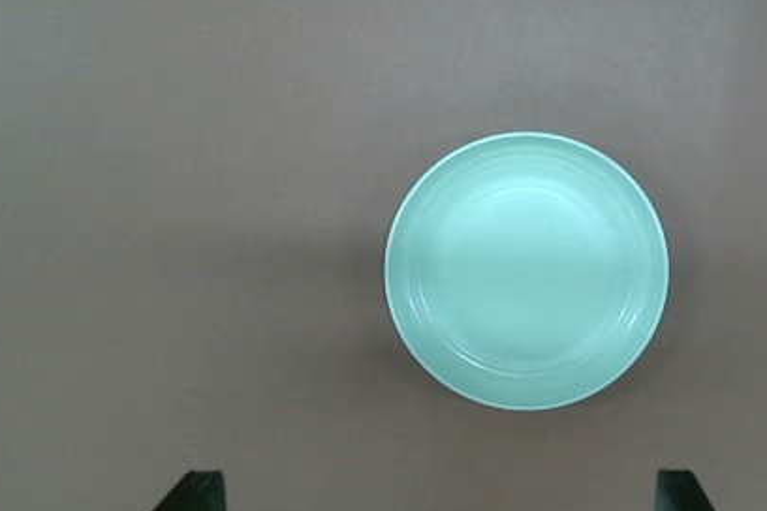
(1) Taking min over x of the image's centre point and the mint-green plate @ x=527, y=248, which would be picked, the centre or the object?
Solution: The centre.
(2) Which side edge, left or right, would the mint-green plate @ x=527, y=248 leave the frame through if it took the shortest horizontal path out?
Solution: Right.
